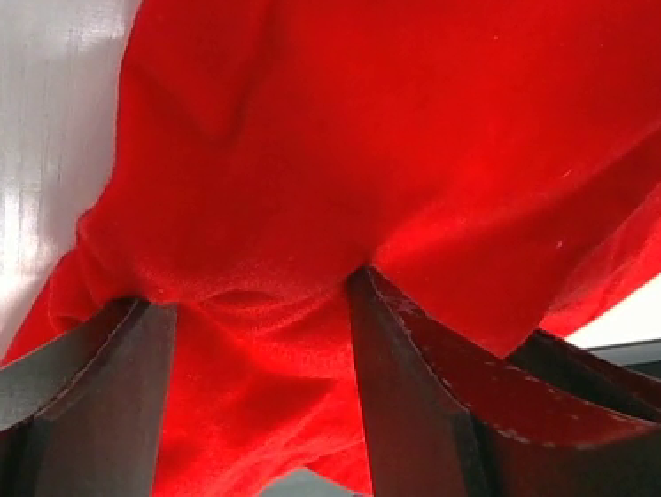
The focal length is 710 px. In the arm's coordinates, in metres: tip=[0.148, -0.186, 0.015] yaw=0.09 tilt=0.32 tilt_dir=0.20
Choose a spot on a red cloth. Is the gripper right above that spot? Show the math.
Red cloth: pixel (458, 29)
Where the gripper would land: (239, 283)
Error right in the picture ≈ 0.039 m
Error up in the picture ≈ 0.055 m
Picture right, in the arm's axes = (cos(yaw), sin(yaw)) = (cos(0.09), sin(0.09)) = (0.996, 0.090)
Picture up, in the arm's axes = (-sin(yaw), cos(yaw)) = (-0.090, 0.996)
Move = error right * picture right + error up * picture up = 0.039 * (0.996, 0.090) + 0.055 * (-0.090, 0.996) = (0.034, 0.058) m
Target = tip + move = (0.148, -0.186) + (0.034, 0.058) = (0.182, -0.128) m
Distance to move = sqrt(0.034^2 + 0.058^2) = 0.067 m
Lined up (within 0.02 m)? 0.067 >= 0.02, so no
